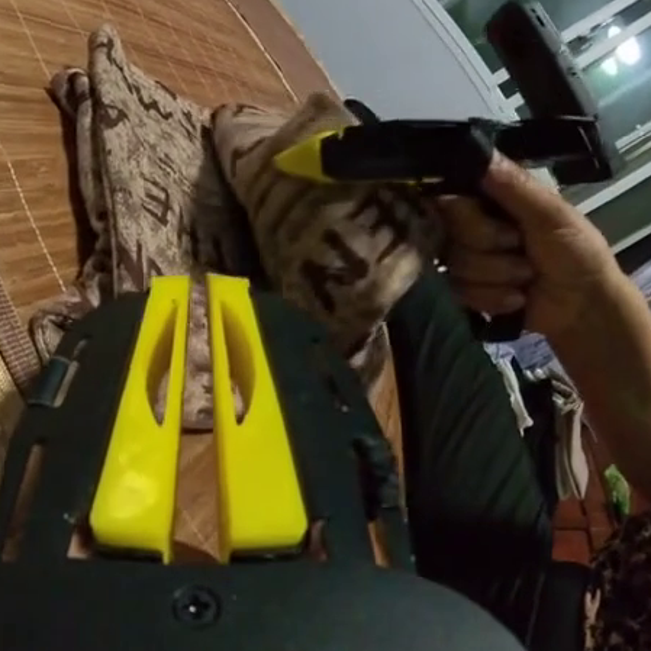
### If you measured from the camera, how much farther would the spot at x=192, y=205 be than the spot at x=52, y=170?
0.104 meters, approximately.

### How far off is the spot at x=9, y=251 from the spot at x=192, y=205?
About 0.180 meters, straight-line.

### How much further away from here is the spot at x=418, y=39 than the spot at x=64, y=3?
2.168 meters more distance.

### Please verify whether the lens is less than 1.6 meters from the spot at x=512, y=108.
No.

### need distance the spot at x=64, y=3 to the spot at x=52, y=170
Around 0.284 meters.

